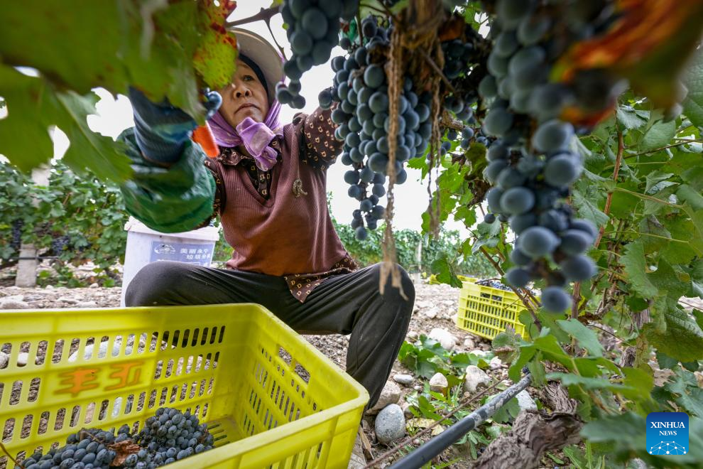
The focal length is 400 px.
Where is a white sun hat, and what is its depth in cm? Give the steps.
Location: (261, 57)
Endpoints: (241, 28), (275, 98)
Size in the image = √((275 - 241)² + (98 - 28)²) = 78 px
True size ≈ 22.0 cm
Distance from the camera = focal length · true size / size in the image = 400 · 22.0 / 78 = 112.8 cm
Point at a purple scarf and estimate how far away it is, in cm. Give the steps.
Location: (251, 136)
Endpoints: (210, 128), (282, 136)
Size in the image = √((282 - 210)² + (136 - 128)²) = 72 px
True size ≈ 19.1 cm
Distance from the camera = focal length · true size / size in the image = 400 · 19.1 / 72 = 106.1 cm
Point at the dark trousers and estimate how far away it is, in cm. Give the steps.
Location: (308, 316)
Endpoints: (138, 273), (406, 331)
Size in the image = √((406 - 138)² + (331 - 273)²) = 274 px
True size ≈ 72.2 cm
Distance from the camera = focal length · true size / size in the image = 400 · 72.2 / 274 = 105.4 cm
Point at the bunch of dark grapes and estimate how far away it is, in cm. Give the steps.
Location: (373, 122)
Endpoints: (369, 15), (375, 227)
Size in the image = √((375 - 369)² + (227 - 15)²) = 212 px
True size ≈ 23.1 cm
Distance from the camera = focal length · true size / size in the image = 400 · 23.1 / 212 = 43.6 cm
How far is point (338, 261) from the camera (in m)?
1.240
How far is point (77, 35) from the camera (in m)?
0.360
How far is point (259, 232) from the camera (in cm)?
111.3
